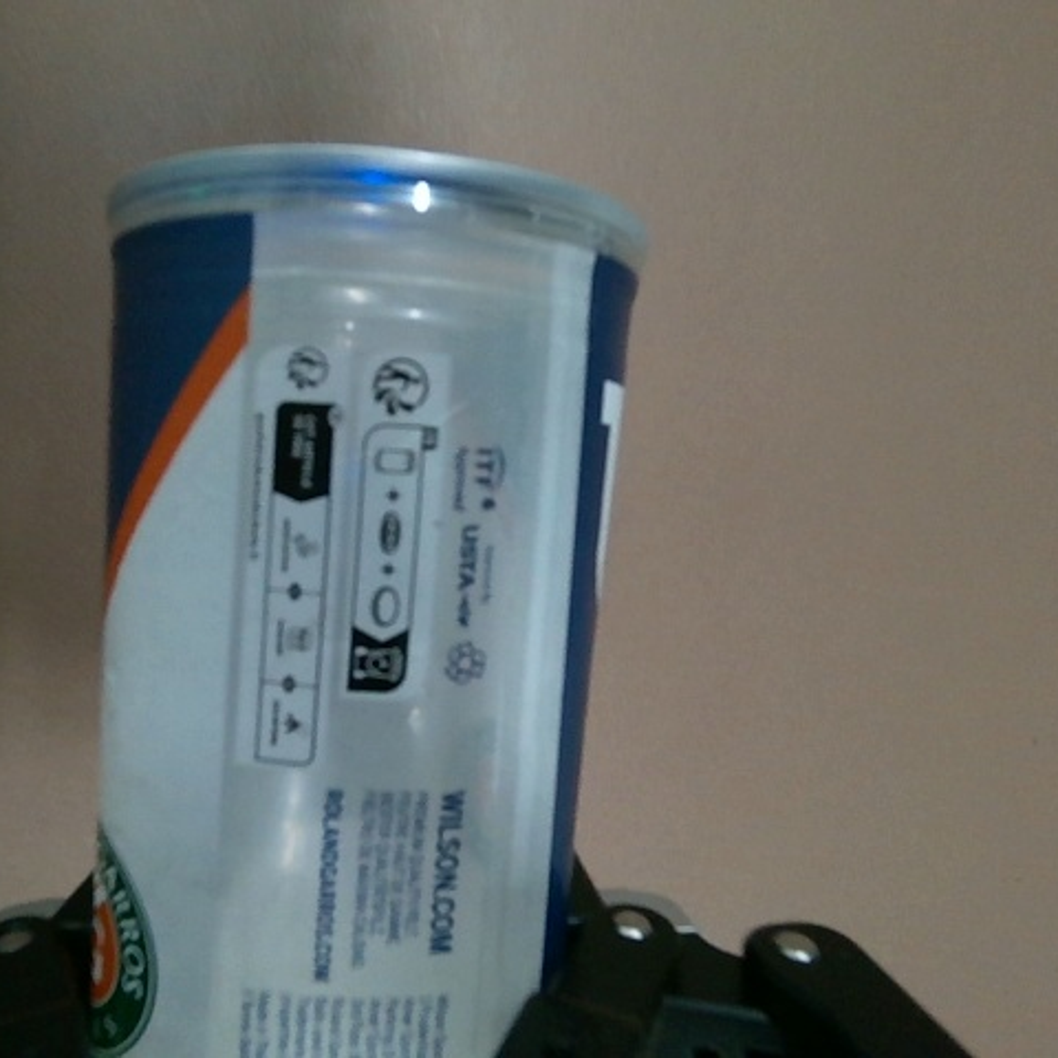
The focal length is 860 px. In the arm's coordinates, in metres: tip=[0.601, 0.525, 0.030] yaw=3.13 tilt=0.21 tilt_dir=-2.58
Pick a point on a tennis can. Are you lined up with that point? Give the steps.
Tennis can: pixel (378, 554)
Spot straight below the gripper: (348, 842)
Error right in the image ≈ -0.004 m
Error up in the image ≈ 0.057 m
Image right, in the arm's axes = (cos(yaw), sin(yaw)) = (cos(3.13), sin(3.13)) = (-1.000, 0.012)
Image up, in the arm's axes = (-sin(yaw), cos(yaw)) = (-0.012, -1.000)
Move = error right · image right + error up · image up = -0.004 · (-1.000, 0.012) + 0.057 · (-0.012, -1.000) = (0.003, -0.057) m
New position = tip + move = (0.601, 0.525) + (0.003, -0.057) = (0.604, 0.468) m
Distance to move = √(0.003² + (-0.057)²) = 0.057 m
Lined up (within 0.02 m)? 0.057 ≥ 0.02, so no
